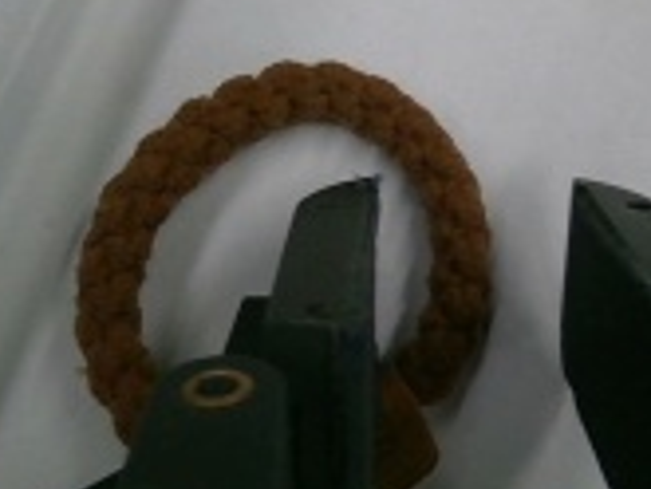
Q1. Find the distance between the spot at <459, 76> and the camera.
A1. 12.1 centimetres

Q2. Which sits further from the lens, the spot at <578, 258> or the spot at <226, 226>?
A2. The spot at <226, 226>

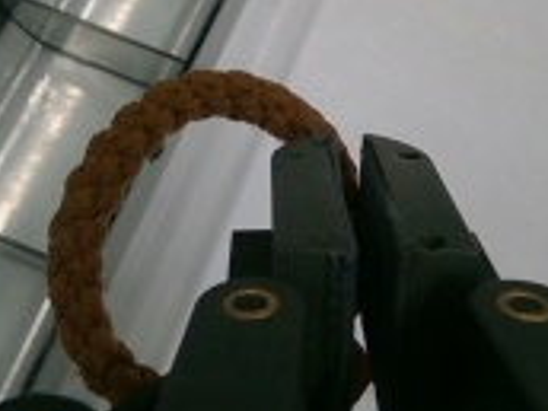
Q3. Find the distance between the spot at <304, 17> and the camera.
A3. 21.6 centimetres

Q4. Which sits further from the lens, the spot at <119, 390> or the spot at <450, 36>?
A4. The spot at <450, 36>

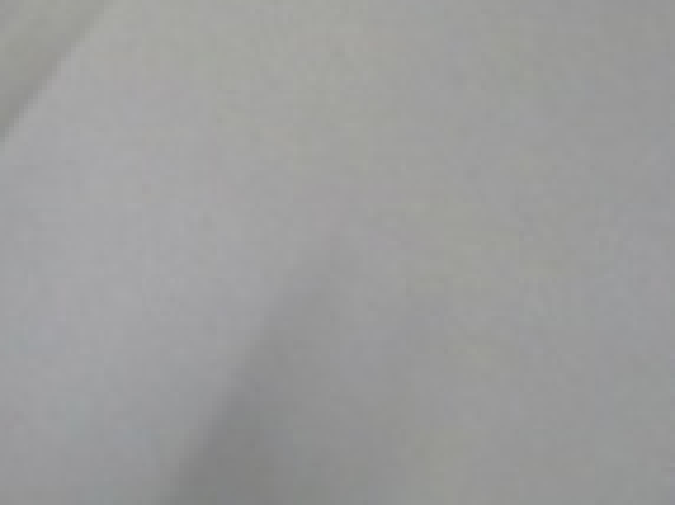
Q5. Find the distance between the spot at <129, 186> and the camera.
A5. 17.2 centimetres

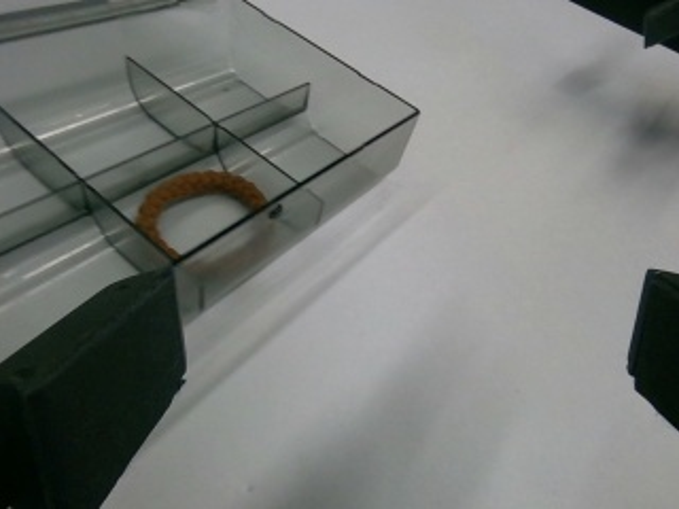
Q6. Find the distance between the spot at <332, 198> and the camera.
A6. 19.1 centimetres

